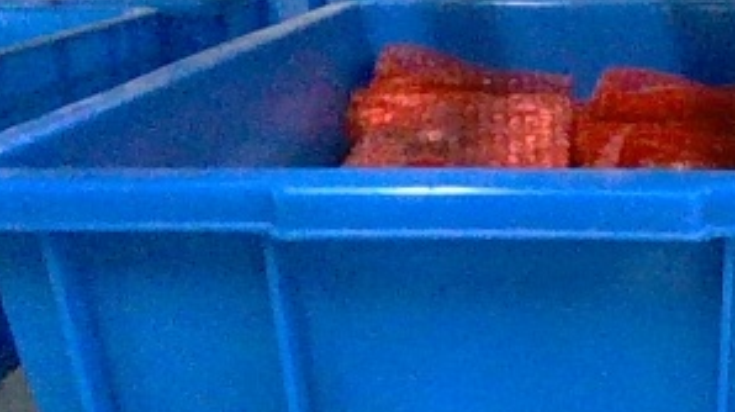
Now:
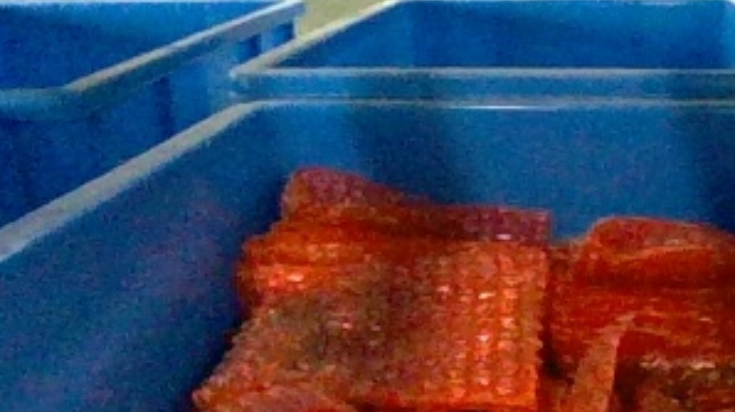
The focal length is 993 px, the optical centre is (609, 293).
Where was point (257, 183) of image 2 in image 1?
[355, 57]
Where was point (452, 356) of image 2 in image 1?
[508, 150]
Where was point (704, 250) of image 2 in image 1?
[683, 90]
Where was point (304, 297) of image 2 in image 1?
[398, 126]
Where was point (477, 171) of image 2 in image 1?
[516, 51]
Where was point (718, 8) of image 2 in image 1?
out of view
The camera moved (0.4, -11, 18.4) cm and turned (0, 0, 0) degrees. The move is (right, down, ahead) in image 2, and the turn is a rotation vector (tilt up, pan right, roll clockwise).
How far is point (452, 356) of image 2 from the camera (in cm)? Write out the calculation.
Same point in image 1: (508, 150)
Lens distortion: small
Corrected for the turn = (508, 150) rotated by (0, 0, 0) degrees = (508, 150)
Shift in y = 150 - 356 = -206 px
Pixels from centre = 150 - 293 = -143 px
Depth = (focal length * move down - pixels from centre * move ahead) / shift = (993 * (-11) - (-143) * 18.4) / (-206) = (-10923 - (-2631.2)) / (-206) = -8291.8 / (-206) = 40.3 cm
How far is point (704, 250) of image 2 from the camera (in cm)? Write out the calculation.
Same point in image 1: (683, 90)
Lens distortion: small
Corrected for the turn = (683, 90) rotated by (0, 0, 0) degrees = (683, 90)
Shift in y = 90 - 250 = -160 px
Pixels from centre = 90 - 293 = -203 px
Depth = (focal length * move down - pixels from centre * move ahead) / shift = (993 * (-11) - (-203) * 18.4) / (-160) = (-10923 - (-3735.2)) / (-160) = -7187.8 / (-160) = 44.9 cm
